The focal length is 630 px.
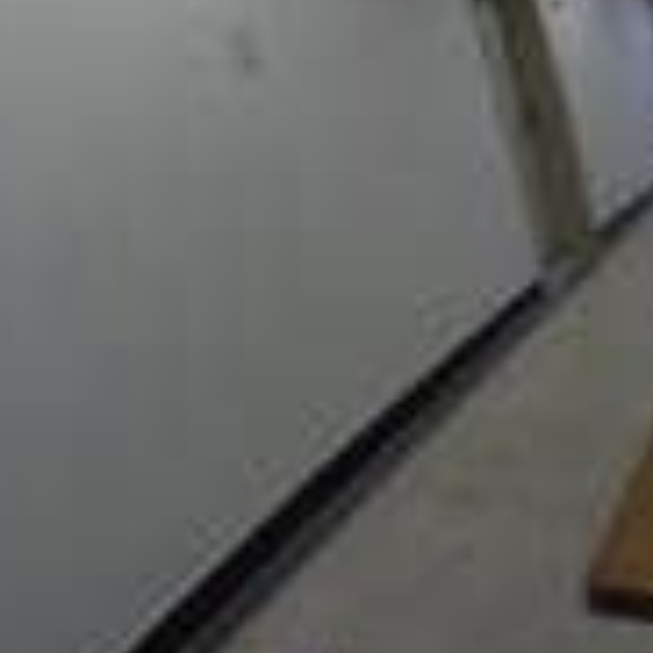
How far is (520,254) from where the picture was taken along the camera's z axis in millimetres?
3104

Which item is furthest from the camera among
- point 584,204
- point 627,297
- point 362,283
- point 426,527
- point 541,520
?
point 584,204

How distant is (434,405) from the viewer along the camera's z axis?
8.169 ft

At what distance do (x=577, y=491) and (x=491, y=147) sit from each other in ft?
6.198

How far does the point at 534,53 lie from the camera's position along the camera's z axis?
11.482 ft

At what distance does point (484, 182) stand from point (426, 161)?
0.456 m

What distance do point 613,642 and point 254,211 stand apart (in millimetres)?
1532

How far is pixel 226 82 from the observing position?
1817mm

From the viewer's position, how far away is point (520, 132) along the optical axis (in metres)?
3.621

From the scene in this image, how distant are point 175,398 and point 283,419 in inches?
16.09

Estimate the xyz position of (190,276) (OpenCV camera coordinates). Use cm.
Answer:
(-38.5, -15.0, 173.9)

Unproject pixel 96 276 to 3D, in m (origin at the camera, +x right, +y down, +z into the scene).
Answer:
(-0.591, -0.149, 1.532)

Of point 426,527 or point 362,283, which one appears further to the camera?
point 362,283

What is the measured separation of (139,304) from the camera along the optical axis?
1.623 meters

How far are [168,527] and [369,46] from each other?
1838mm

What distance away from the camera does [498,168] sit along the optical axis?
297.7cm

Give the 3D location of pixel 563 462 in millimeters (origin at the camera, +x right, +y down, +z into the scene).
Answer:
(709, 402, 1766)

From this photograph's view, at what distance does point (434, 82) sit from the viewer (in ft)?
8.511

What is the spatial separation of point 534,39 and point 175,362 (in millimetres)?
3042

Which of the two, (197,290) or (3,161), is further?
(197,290)

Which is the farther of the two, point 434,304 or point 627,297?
point 627,297

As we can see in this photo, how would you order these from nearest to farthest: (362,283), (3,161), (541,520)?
(3,161)
(541,520)
(362,283)

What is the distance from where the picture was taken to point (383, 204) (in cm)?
234.6
